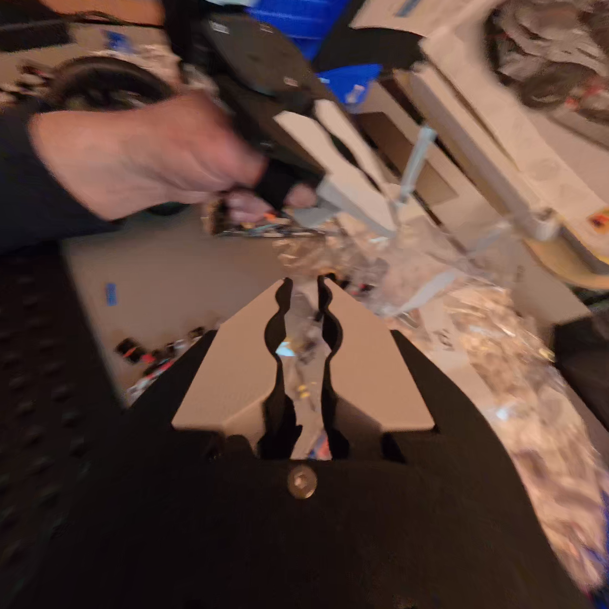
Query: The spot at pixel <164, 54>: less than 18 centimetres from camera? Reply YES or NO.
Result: NO.
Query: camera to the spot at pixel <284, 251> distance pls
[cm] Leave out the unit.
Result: 34.0
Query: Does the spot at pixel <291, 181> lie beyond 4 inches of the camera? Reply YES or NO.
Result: YES.
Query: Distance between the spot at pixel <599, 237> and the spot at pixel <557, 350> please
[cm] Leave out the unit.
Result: 27.7
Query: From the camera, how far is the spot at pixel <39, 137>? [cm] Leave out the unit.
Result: 17.0
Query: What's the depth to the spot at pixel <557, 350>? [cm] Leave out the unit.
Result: 38.3
